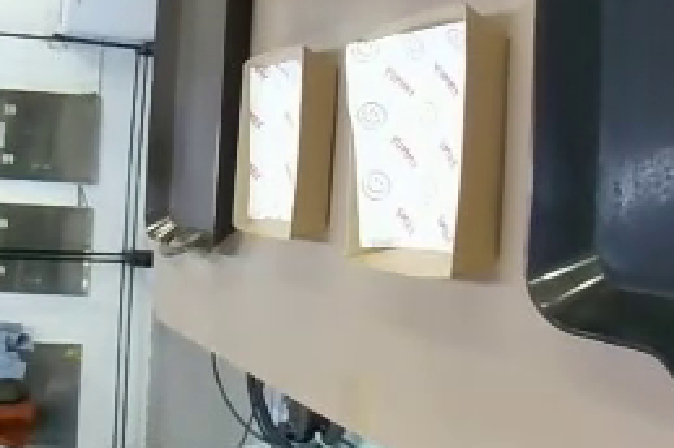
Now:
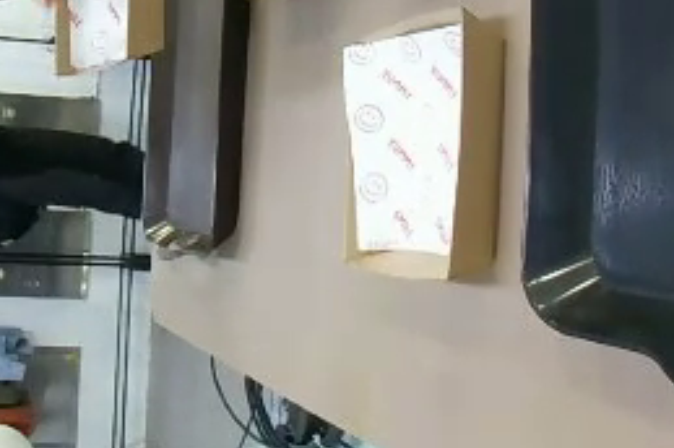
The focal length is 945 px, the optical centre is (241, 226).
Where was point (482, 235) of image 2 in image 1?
[485, 233]
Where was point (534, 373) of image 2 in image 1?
[537, 372]
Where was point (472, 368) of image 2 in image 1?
[474, 367]
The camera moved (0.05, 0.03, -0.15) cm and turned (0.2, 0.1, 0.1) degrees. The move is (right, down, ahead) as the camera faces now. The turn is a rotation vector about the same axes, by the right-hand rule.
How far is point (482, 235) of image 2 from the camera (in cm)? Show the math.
Same point in image 1: (485, 233)
Lens distortion: small
Without the rotation = (485, 233) rotated by (-0.2, -0.1, -0.1) degrees = (483, 236)
Shift in x = 483 - 482 = 1 px, too small to triangulate
Estimated depth ~ 48.4 cm
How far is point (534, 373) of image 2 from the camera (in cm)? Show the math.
Same point in image 1: (537, 372)
Lens distortion: too large to triangulate
Estimated depth ~ 44.3 cm
